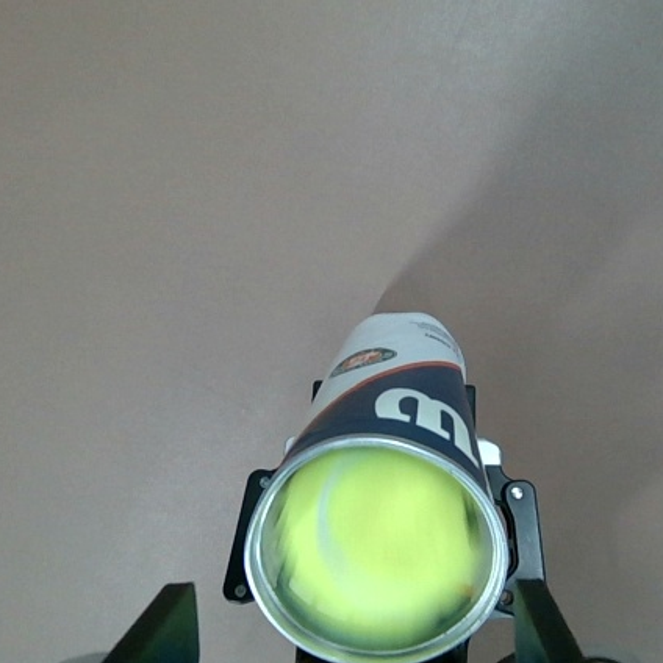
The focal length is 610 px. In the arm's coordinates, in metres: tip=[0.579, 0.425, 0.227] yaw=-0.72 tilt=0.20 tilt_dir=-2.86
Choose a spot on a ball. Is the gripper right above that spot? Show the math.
Ball: pixel (376, 549)
Going straight down, the gripper lands at: (358, 589)
Gap right in the picture ≈ 0.005 m
Gap up in the picture ≈ 0.011 m
Picture right, in the arm's axes = (cos(yaw), sin(yaw)) = (cos(-0.72), sin(-0.72)) = (0.752, -0.659)
Picture up, in the arm's axes = (-sin(yaw), cos(yaw)) = (0.659, 0.752)
Move = gap right · picture right + gap up · picture up = 0.005 · (0.752, -0.659) + 0.011 · (0.659, 0.752) = (0.011, 0.005) m
Target = tip + move = (0.579, 0.425) + (0.011, 0.005) = (0.590, 0.430) m
Distance to move = √(0.011² + 0.005²) = 0.012 m
Lined up (within 0.02 m)? 0.012 < 0.02, so yes
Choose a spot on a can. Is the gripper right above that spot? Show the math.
Can: pixel (408, 401)
Going straight down, the gripper lands at: (358, 589)
Gap right in the picture ≈ 0.013 m
Gap up in the picture ≈ 0.047 m
Picture right, in the arm's axes = (cos(yaw), sin(yaw)) = (cos(-0.72), sin(-0.72)) = (0.752, -0.659)
Picture up, in the arm's axes = (-sin(yaw), cos(yaw)) = (0.659, 0.752)
Move = gap right · picture right + gap up · picture up = 0.013 · (0.752, -0.659) + 0.047 · (0.659, 0.752) = (0.041, 0.027) m
Target = tip + move = (0.579, 0.425) + (0.041, 0.027) = (0.620, 0.452) m
Distance to move = √(0.041² + 0.027²) = 0.049 m
Lined up (within 0.02 m)? 0.049 ≥ 0.02, so no
